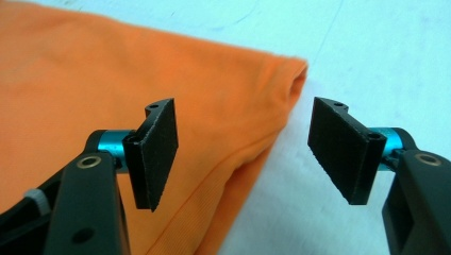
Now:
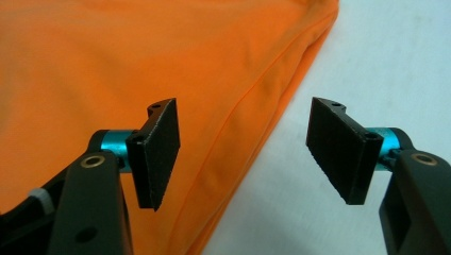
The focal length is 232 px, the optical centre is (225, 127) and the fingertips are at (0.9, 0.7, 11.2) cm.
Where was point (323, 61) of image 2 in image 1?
[323, 70]
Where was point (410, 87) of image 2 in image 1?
[419, 95]
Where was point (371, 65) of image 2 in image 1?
[376, 73]
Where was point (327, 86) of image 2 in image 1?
[328, 96]
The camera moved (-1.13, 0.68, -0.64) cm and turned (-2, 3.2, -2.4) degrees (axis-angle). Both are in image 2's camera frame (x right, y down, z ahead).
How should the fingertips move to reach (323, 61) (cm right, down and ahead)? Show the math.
In image 1: (323, 70)
Lens distortion: small
With the camera's turn undone = (323, 70) rotated by (2, -3.2, 2.4) degrees = (311, 67)
Parallax in x = 311 - 323 = -12 px
Pixels from centre = 311 - 225 = 86 px
Depth = (focal length * move right - pixels from centre * move ahead) / parallax = (232 * (-1.13) - 86 * (-0.64)) / (-12) = (-262.16 - (-55.04)) / (-12) = -207.12 / (-12) = 17.3 cm
Right of the camera = (x - centre x) * depth / focal length = (323 - 225) * 17.3 / 232 = 7.3 cm
Down from the camera = (y - centre y) * depth / focal length = (61 - 127) * 17.3 / 232 = -4.9 cm
From the fingertips = (right, down, depth) - fingertips = (7.3, -4.9, 17.3) - (0.9, 0.7, 11.2) = (6.4, -5.6, 6.1) cm
If I closed now, would that point be between the fingertips? no
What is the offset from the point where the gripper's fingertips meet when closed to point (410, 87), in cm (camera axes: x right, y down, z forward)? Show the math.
In image 1: (419, 95)
Lens distortion: small
With the camera's turn undone = (419, 95) rotated by (2, -3.2, 2.4) degrees = (400, 96)
Parallax in x = 400 - 410 = -10 px
Pixels from centre = 400 - 225 = 175 px
Depth = (focal length * move right - pixels from centre * move ahead) / parallax = (232 * (-1.13) - 175 * (-0.64)) / (-10) = (-262.16 - (-112)) / (-10) = -150.16 / (-10) = 15.0 cm
Right of the camera = (x - centre x) * depth / focal length = (410 - 225) * 15.0 / 232 = 12.0 cm
Down from the camera = (y - centre y) * depth / focal length = (87 - 127) * 15.0 / 232 = -2.6 cm
From the fingertips = (right, down, depth) - fingertips = (12.0, -2.6, 15.0) - (0.9, 0.7, 11.2) = (11.1, -3.3, 3.8) cm
If I closed now, would that point be between the fingertips? no
